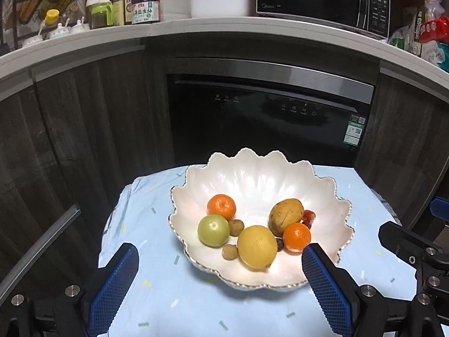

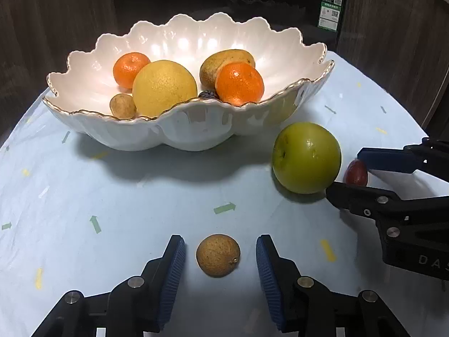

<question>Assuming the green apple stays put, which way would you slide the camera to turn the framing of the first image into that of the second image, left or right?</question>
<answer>Left</answer>
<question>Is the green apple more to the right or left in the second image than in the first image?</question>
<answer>Right</answer>
